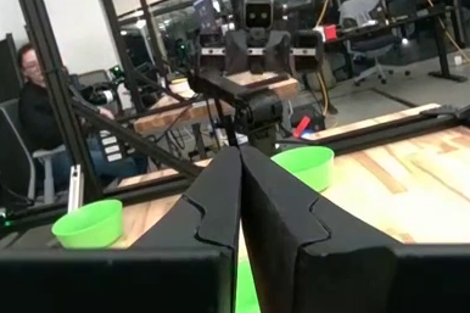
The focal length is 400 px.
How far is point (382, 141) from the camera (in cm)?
74.4
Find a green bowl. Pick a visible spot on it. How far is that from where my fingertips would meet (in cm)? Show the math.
Where the fingertips would meet: at (246, 172), depth ≈ 10.9 cm
Green bowl: at (89, 229), depth ≈ 60.9 cm
Ahead = object depth − fingertip depth = 60.9 − 10.9 = 50.0 cm
Right of the fingertips ≈ -19.2 cm
Down from the fingertips ≈ 17.4 cm
Total distance = √(ahead² + right² + down²) = √(50.0² + (-19.2)² + 17.4²) = 56.3 cm
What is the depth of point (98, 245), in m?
0.617
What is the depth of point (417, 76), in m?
4.075
